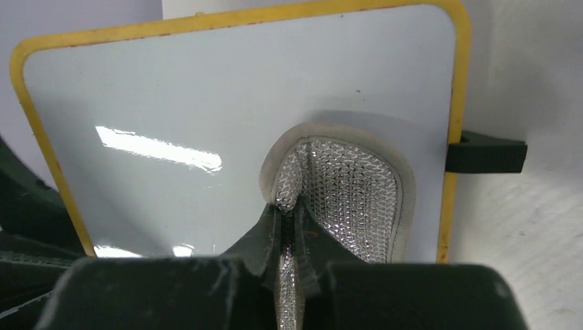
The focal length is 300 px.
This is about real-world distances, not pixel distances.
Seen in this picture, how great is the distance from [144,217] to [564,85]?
22.1cm

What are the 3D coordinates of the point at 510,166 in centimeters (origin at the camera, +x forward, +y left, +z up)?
(14.1, -10.5, 0.0)

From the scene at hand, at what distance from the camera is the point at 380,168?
0.14 metres

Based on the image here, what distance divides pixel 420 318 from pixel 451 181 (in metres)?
0.15

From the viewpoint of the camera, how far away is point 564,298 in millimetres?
143

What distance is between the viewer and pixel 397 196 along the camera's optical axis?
0.474 feet

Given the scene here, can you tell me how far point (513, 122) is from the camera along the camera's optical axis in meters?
0.14

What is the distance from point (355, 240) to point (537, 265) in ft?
0.30

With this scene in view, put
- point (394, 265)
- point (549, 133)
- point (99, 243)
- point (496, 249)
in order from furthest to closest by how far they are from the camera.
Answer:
point (99, 243) → point (496, 249) → point (549, 133) → point (394, 265)

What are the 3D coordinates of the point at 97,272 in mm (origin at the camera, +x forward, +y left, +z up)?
(34, 22, -12)

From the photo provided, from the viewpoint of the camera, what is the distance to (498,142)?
141mm

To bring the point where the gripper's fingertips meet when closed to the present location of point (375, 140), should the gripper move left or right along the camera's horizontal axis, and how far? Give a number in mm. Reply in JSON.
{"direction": "right", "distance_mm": 39}

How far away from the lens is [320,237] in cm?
9.6

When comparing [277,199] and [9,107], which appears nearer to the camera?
[277,199]

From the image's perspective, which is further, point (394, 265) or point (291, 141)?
point (291, 141)

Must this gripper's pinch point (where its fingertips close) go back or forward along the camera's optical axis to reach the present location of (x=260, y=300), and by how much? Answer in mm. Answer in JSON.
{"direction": "back", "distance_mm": 100}

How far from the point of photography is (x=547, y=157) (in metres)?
0.13

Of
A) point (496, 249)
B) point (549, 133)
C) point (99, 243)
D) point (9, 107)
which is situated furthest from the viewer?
point (9, 107)

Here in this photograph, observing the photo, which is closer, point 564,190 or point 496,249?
point 564,190

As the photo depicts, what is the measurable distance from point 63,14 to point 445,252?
0.52 metres

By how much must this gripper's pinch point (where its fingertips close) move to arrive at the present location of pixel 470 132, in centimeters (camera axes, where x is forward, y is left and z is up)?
(0.3, -9.4, 3.6)

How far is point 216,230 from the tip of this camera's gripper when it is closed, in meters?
0.06

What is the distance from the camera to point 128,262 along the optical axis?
3.4 centimetres

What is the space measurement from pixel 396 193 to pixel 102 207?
0.17m

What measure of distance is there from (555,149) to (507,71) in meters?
0.04

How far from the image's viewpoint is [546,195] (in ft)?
0.44

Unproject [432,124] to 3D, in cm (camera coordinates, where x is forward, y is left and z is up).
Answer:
(14.8, -7.1, 2.2)
